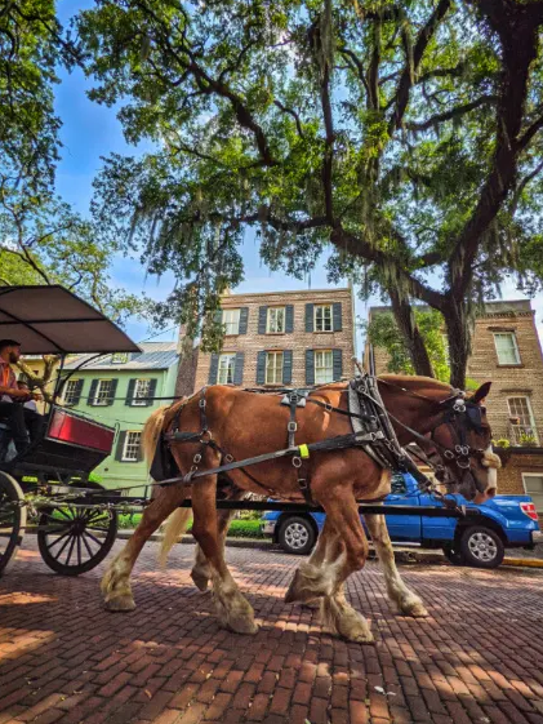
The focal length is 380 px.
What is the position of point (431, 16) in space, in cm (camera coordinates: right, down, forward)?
(360, -780, 849)

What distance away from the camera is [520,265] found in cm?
1009

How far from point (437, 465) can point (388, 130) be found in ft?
26.9

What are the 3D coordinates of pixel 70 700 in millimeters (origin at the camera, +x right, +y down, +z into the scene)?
(-1139, 1911, 2117)

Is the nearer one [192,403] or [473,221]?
[192,403]

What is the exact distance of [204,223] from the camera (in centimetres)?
1010

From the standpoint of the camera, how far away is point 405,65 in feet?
29.4

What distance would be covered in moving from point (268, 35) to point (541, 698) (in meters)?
11.5

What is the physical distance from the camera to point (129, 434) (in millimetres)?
22965

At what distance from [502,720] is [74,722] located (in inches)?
93.7

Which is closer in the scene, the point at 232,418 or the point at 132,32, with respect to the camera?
the point at 232,418

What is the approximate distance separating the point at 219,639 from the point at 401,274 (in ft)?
28.5

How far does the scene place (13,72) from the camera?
28.7 ft

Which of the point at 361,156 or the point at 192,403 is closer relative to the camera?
the point at 192,403

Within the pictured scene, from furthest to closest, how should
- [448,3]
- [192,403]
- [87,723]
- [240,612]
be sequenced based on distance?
[448,3] → [192,403] → [240,612] → [87,723]

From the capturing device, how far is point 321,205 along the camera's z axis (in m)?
9.50

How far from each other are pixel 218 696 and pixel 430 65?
13458 millimetres

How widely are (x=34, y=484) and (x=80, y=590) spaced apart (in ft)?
4.88

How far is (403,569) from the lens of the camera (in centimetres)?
775

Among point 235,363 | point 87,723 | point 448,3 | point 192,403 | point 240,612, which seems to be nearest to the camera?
point 87,723

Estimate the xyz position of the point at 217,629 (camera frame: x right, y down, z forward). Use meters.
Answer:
(-0.49, 2.41, 3.40)

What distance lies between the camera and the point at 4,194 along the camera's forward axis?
13616 mm

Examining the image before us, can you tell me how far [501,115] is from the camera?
812 cm
